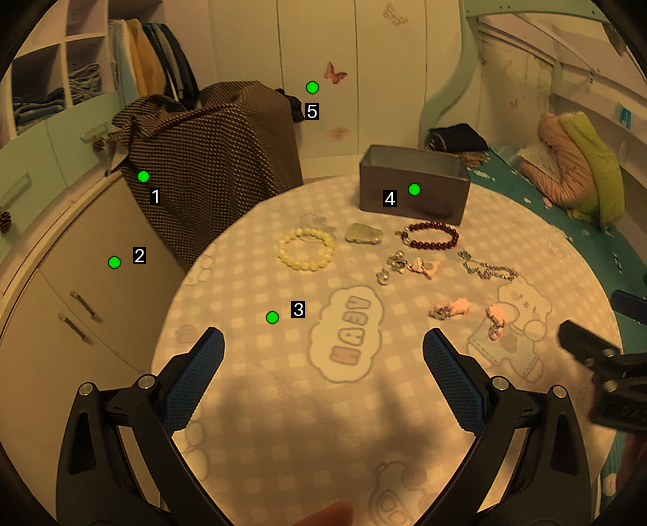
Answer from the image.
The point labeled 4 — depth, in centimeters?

28.4cm.

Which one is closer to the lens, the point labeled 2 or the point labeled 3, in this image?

The point labeled 3.

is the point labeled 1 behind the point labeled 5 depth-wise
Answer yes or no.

No.

